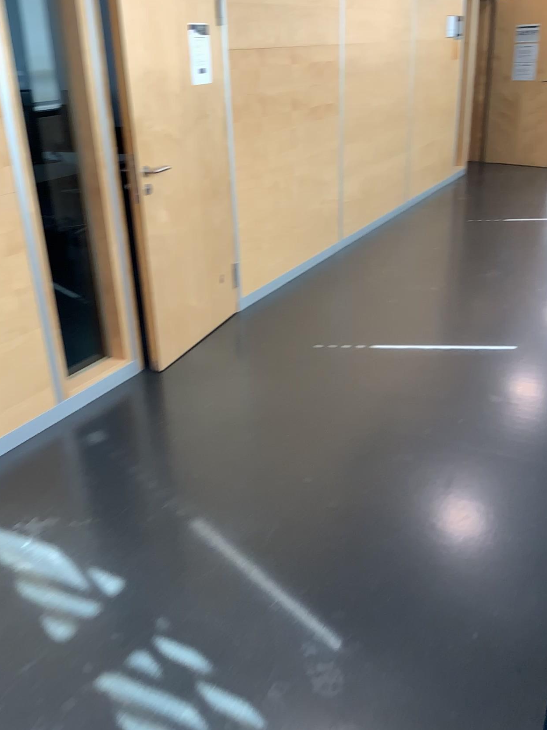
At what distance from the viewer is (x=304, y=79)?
15.5 ft

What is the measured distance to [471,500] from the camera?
259 cm

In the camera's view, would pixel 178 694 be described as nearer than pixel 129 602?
Yes

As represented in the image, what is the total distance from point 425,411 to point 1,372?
187cm

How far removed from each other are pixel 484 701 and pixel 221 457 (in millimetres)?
1421

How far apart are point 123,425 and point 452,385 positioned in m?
1.60

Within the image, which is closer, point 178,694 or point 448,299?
point 178,694

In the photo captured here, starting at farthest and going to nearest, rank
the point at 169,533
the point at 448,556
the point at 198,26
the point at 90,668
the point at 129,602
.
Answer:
the point at 198,26 → the point at 169,533 → the point at 448,556 → the point at 129,602 → the point at 90,668

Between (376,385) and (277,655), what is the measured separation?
5.72 feet

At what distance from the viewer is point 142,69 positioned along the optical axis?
3.31 m

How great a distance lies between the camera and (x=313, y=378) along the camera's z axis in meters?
3.57

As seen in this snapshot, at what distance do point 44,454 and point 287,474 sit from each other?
3.48 ft

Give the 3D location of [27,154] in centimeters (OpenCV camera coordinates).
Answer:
(-101, -86, 284)

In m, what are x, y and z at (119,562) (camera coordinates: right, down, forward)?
(-0.51, 0.66, 2.34)

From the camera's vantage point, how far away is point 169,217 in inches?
145

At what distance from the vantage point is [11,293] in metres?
2.91

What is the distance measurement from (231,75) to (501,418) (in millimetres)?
2505

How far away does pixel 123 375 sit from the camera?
363 centimetres

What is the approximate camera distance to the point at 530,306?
4.38 metres

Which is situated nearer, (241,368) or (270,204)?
(241,368)

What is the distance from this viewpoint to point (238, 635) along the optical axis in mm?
2038

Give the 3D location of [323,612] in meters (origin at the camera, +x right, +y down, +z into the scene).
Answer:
(0.15, 0.73, 2.11)

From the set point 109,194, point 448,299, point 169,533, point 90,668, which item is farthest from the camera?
point 448,299
